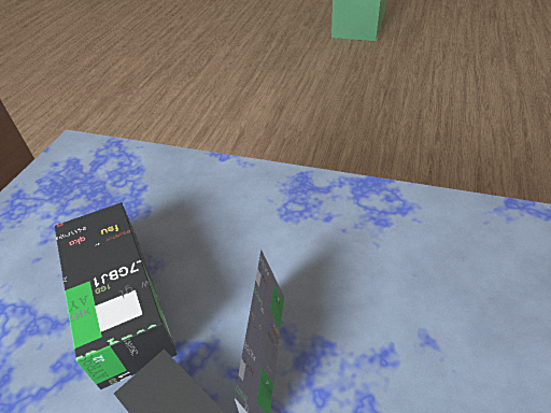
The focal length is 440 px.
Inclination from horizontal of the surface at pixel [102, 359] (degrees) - 90 deg
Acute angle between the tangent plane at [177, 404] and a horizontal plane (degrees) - 0 deg
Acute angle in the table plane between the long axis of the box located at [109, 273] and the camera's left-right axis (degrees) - 64 deg
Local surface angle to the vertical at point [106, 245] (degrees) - 90 deg
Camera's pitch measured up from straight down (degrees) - 45 deg
